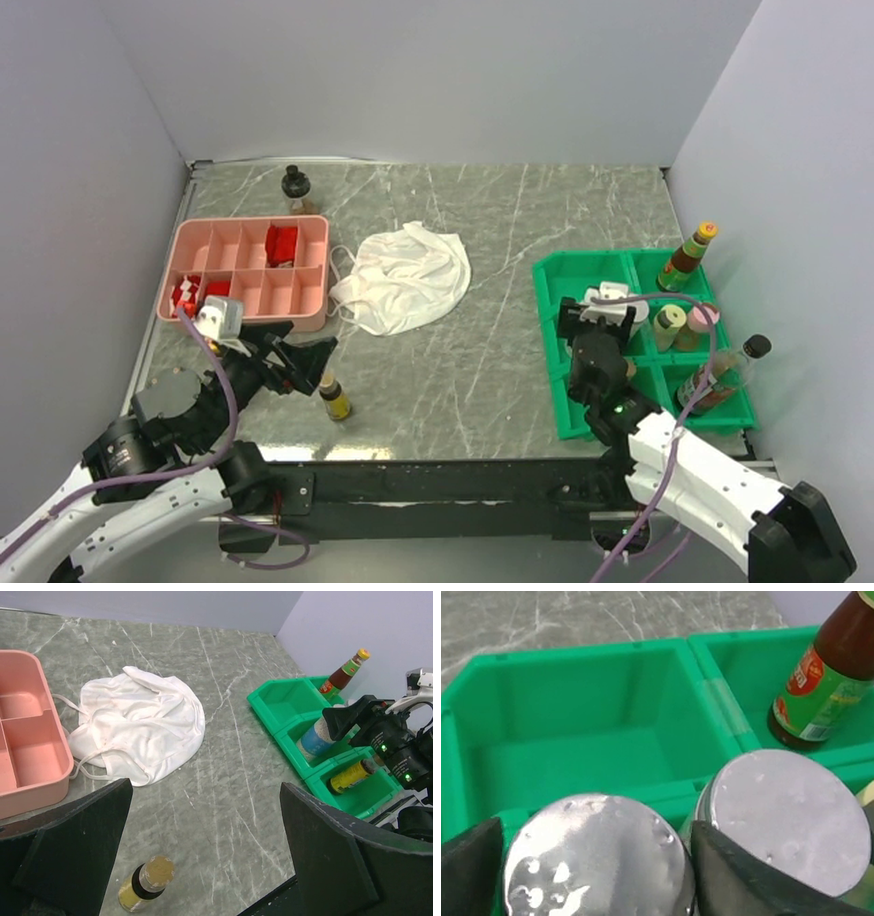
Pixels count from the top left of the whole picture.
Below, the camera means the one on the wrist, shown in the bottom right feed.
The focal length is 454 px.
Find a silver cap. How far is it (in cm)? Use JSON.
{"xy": [599, 887], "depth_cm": 11.9}
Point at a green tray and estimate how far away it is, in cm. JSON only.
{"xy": [578, 749], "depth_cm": 34.1}
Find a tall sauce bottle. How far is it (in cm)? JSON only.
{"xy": [843, 645], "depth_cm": 29.2}
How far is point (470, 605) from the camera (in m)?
0.42
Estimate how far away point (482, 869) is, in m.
0.13
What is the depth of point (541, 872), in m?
0.12
